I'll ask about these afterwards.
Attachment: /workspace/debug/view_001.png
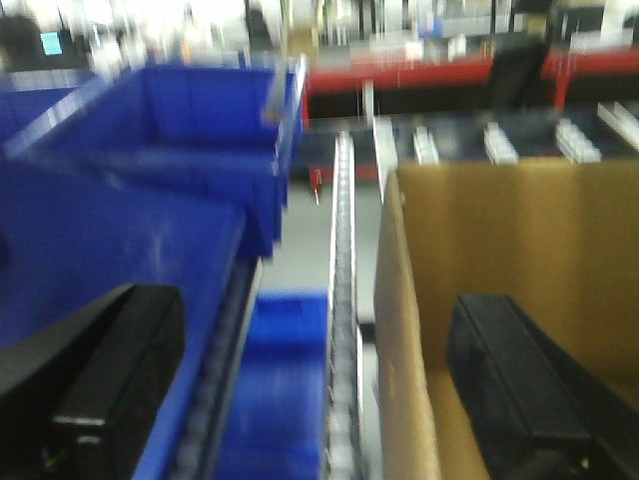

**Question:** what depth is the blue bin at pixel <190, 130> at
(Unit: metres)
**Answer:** About 1.005 meters.

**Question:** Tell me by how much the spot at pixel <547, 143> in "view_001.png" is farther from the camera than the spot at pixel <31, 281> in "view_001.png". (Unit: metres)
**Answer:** 0.443 meters.

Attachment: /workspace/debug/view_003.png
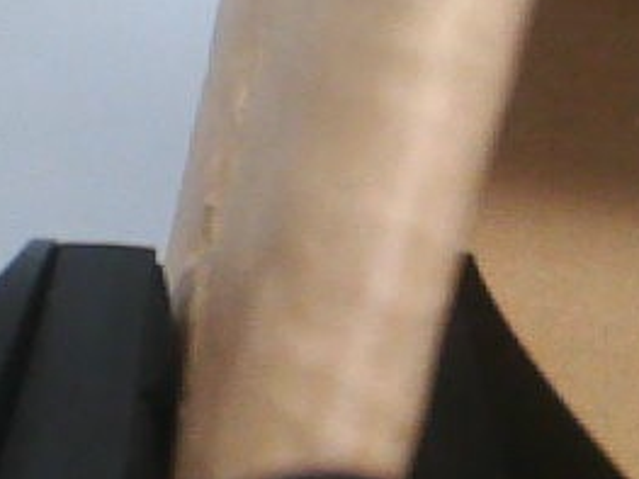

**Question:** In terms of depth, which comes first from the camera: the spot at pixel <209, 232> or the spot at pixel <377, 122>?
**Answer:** The nearer one is the spot at pixel <377, 122>.

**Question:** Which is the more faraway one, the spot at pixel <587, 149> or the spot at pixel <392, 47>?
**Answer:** The more distant is the spot at pixel <587, 149>.

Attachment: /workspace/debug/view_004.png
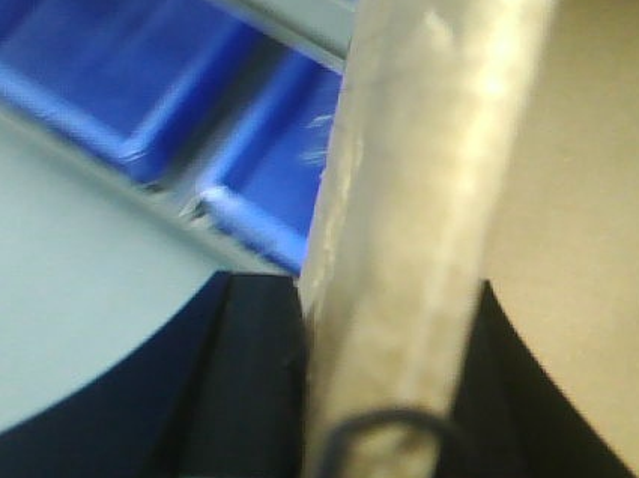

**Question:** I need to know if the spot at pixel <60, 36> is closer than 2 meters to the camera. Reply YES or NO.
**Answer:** YES

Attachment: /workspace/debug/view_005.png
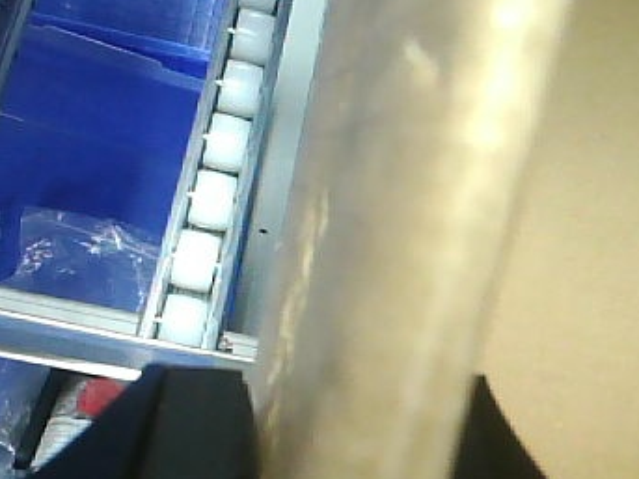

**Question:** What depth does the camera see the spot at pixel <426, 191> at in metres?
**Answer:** About 0.071 meters from the camera.

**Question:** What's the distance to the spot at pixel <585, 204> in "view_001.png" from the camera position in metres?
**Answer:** Estimated at 0.423 meters.

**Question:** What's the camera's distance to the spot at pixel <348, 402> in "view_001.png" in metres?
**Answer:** Around 0.500 meters.

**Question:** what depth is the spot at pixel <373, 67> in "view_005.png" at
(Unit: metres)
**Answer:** Roughly 0.079 meters.

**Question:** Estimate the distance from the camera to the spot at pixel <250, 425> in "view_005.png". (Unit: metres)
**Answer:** About 0.101 meters from the camera.

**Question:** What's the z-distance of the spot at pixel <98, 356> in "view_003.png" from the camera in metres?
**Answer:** Around 0.098 meters.

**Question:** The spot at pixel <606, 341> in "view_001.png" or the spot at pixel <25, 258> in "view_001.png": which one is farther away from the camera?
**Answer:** The spot at pixel <25, 258> in "view_001.png" is the farther one.

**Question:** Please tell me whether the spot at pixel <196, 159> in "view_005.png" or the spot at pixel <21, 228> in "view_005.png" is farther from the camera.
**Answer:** The spot at pixel <21, 228> in "view_005.png", I'd say.

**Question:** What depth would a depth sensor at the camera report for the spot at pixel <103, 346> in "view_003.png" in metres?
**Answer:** The camera is 0.100 meters from the spot at pixel <103, 346> in "view_003.png".

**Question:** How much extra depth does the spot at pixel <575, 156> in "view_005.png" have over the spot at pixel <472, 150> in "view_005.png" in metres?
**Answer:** Roughly 0.254 meters.

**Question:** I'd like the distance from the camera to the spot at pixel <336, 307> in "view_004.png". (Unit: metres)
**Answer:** Roughly 0.086 meters.

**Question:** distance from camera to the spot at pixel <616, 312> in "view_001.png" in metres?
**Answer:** Roughly 0.466 meters.

